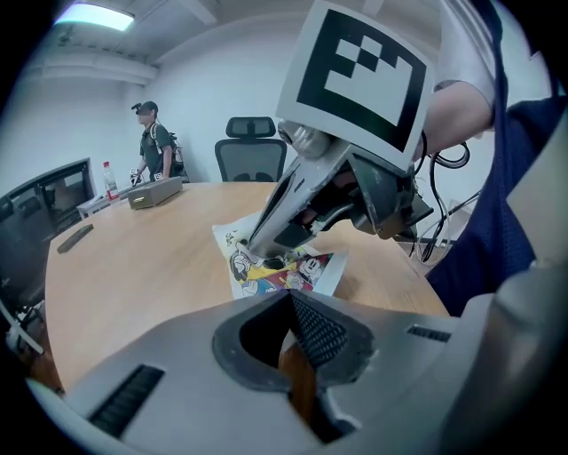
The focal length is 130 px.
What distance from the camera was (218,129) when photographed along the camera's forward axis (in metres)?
1.227

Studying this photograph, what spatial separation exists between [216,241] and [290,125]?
193 mm

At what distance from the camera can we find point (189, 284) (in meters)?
0.125

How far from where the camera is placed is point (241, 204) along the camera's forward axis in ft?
1.188

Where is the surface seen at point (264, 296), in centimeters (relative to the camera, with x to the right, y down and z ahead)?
(-1.4, 4.6, 7.9)

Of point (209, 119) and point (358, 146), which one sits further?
point (209, 119)

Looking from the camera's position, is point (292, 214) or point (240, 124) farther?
point (240, 124)

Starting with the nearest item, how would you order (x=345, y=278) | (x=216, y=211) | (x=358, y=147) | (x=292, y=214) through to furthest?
1. (x=358, y=147)
2. (x=292, y=214)
3. (x=345, y=278)
4. (x=216, y=211)

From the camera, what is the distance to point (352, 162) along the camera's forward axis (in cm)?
7.0

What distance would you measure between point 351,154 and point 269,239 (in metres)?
0.092

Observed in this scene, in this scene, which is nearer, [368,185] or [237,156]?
[368,185]

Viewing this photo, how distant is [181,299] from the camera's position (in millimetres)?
107

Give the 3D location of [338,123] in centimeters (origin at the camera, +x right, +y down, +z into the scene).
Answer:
(2.9, -5.6, 6.0)

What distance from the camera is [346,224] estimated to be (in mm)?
268

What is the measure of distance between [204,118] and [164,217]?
1.632 meters

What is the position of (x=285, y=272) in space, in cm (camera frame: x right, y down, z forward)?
(-0.1, 4.3, 11.9)

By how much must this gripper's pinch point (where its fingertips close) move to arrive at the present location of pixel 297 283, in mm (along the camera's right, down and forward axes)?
(2, -2, 4)

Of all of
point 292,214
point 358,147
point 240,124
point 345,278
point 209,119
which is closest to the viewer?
point 358,147

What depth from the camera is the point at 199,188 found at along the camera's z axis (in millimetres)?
558

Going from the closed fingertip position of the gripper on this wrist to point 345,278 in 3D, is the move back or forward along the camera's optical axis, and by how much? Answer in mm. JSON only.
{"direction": "forward", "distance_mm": 33}

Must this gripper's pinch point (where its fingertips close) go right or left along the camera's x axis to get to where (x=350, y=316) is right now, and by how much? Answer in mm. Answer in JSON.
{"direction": "right", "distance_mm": 19}

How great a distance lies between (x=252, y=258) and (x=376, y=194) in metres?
0.125

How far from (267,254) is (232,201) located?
31.0 centimetres

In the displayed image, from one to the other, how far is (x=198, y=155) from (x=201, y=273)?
1.841 metres

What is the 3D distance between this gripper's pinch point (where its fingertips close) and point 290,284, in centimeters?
0.5

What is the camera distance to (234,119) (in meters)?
0.788

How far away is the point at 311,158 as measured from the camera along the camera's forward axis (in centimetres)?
10.2
